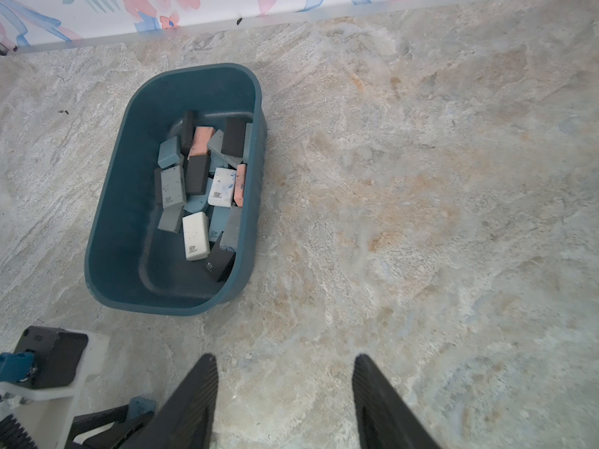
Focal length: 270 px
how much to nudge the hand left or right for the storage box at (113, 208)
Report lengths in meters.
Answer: 0.186m to the left, more or less.
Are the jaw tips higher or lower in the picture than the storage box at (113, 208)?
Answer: The jaw tips are lower in the picture.
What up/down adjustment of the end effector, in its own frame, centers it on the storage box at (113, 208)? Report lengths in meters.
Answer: You'd move 0.036m down.
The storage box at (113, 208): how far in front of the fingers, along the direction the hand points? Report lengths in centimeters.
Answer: Approximately 19.9cm.
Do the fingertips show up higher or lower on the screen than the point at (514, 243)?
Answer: The fingertips are lower in the image.
